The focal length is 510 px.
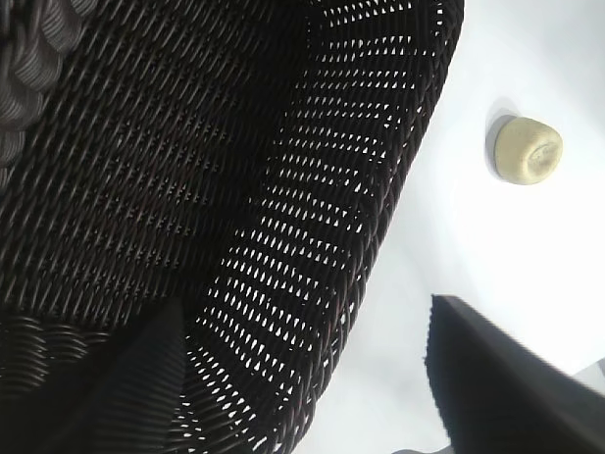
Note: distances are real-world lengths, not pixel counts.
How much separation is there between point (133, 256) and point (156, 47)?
0.12 meters

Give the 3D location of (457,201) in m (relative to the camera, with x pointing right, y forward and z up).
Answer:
(0.144, 0.470, 0.024)

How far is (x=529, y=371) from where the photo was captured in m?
0.09

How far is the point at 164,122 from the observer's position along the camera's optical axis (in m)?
0.29

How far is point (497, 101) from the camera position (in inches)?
18.67

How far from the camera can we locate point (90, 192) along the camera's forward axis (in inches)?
10.86

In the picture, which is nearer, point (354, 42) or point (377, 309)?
point (354, 42)

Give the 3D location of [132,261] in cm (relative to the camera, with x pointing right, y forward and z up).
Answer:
(-9.8, 29.6, -2.0)

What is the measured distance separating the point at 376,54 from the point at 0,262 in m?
0.24

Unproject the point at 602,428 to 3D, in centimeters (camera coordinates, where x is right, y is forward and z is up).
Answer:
(4.3, 7.3, -2.9)

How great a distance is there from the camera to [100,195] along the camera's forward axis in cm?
27.9

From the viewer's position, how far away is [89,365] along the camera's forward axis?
8.1 cm

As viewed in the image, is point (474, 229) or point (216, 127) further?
point (474, 229)

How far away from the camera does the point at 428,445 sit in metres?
0.51

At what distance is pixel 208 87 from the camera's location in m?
0.30

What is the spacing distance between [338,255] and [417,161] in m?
0.20

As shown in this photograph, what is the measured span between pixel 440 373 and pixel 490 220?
0.41 metres

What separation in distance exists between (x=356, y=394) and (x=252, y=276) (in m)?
0.20

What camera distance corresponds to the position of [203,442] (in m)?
0.24

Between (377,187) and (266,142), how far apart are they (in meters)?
0.09

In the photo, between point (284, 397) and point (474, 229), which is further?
point (474, 229)
